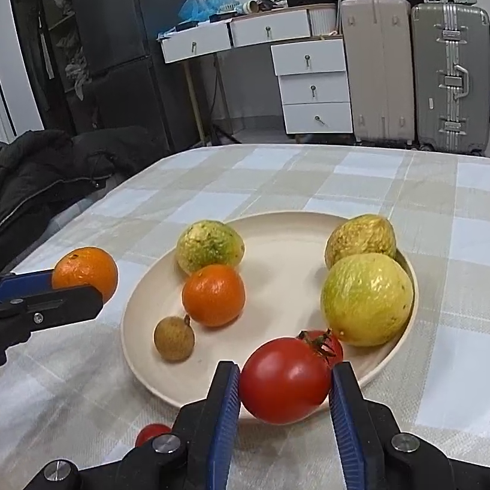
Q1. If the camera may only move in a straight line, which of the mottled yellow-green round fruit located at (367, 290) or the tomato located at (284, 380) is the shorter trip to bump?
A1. the tomato

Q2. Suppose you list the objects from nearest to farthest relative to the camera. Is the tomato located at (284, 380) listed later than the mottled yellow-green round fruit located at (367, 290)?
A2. no

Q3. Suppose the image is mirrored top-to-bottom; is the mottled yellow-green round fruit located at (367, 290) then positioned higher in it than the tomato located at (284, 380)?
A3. no

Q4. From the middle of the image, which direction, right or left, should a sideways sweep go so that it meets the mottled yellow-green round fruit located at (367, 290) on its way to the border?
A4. right

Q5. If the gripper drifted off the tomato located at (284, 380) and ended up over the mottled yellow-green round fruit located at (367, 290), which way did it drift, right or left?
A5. right

